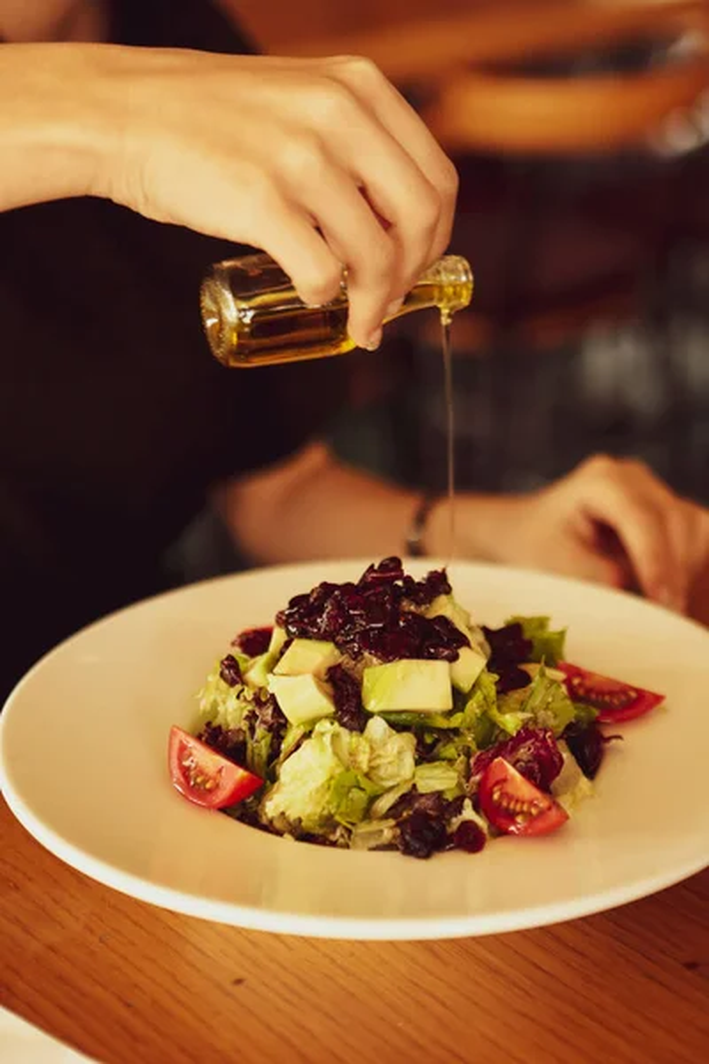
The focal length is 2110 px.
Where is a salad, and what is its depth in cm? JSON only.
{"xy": [399, 720], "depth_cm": 79.4}
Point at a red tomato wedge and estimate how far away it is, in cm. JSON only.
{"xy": [607, 694], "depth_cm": 84.7}
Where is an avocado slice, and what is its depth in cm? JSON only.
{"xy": [408, 687], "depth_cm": 78.9}
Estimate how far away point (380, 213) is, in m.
0.775
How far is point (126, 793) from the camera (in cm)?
78.2
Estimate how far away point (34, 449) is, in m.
1.108
